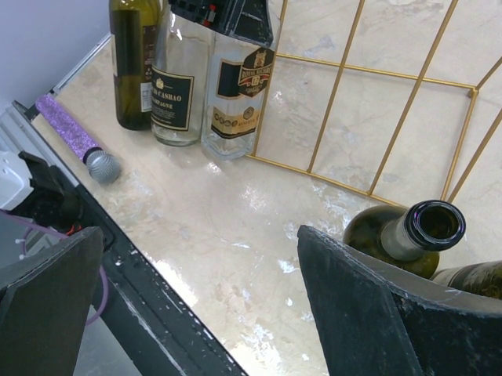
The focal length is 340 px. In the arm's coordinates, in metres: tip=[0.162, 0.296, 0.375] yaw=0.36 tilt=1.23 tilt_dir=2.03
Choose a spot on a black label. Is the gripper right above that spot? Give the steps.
Black label: at (172, 85)
Where the gripper would land: (273, 309)
Gap right in the image ≈ -0.096 m
Gap up in the image ≈ 0.281 m
Image right, in the arm's axes = (cos(yaw), sin(yaw)) = (cos(0.36), sin(0.36)) = (0.936, 0.352)
Image up, in the arm's axes = (-sin(yaw), cos(yaw)) = (-0.352, 0.936)
Move = gap right × image right + gap up × image up = -0.096 × (0.936, 0.352) + 0.281 × (-0.352, 0.936) = (-0.189, 0.229) m
New position = tip + move = (0.162, 0.296) + (-0.189, 0.229) = (-0.027, 0.525) m
Length of the move = √((-0.189)² + 0.229²) = 0.297 m
Lined up (within 0.02 m)? 0.297 ≥ 0.02, so no
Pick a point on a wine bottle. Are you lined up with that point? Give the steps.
Wine bottle: at (183, 37)
Where the gripper would land: (273, 309)
Gap right in the image ≈ -0.070 m
Gap up in the image ≈ 0.328 m
Image right, in the arm's axes = (cos(yaw), sin(yaw)) = (cos(0.36), sin(0.36)) = (0.936, 0.352)
Image up, in the arm's axes = (-sin(yaw), cos(yaw)) = (-0.352, 0.936)
Move = gap right × image right + gap up × image up = -0.070 × (0.936, 0.352) + 0.328 × (-0.352, 0.936) = (-0.181, 0.282) m
New position = tip + move = (0.162, 0.296) + (-0.181, 0.282) = (-0.019, 0.578) m
Length of the move = √((-0.181)² + 0.282²) = 0.335 m
Lined up (within 0.02 m)? 0.335 ≥ 0.02, so no
